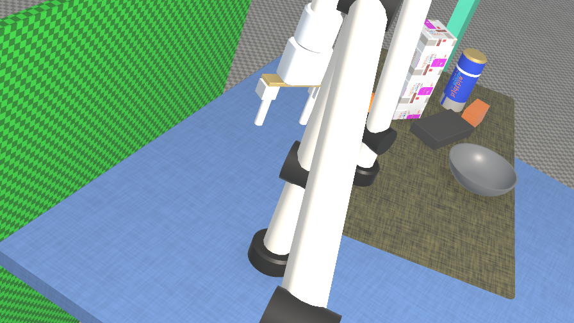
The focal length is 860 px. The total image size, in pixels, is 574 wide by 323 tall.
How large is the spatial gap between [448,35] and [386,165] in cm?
28.7

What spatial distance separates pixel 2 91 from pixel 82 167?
376 millimetres

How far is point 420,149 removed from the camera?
168.3 cm

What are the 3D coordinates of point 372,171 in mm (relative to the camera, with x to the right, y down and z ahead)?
(150, 17, 1514)

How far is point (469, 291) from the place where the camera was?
1393 mm

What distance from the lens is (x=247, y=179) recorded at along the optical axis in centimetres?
144.9

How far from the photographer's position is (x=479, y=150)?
167.8 centimetres

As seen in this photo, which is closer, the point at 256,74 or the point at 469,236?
the point at 469,236

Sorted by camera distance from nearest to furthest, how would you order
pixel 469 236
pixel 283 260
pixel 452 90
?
pixel 283 260, pixel 469 236, pixel 452 90

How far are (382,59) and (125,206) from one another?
2.719 feet

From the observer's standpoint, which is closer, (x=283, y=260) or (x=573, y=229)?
(x=283, y=260)

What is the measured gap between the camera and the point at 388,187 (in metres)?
1.552

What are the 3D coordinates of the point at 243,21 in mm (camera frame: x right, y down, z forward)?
(-99, -317, 1952)

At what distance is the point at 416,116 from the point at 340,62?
2.878 feet

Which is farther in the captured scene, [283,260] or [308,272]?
[283,260]

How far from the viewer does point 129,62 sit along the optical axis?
1576mm

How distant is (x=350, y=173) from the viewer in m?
0.844

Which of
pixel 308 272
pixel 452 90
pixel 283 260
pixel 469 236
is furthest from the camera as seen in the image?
pixel 452 90

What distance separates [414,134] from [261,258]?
0.572 meters

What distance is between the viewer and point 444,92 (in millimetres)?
1827

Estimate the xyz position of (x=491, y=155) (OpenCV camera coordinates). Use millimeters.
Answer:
(397, -12, 1677)

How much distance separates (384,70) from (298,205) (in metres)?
0.305

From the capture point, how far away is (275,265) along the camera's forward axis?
1266 millimetres
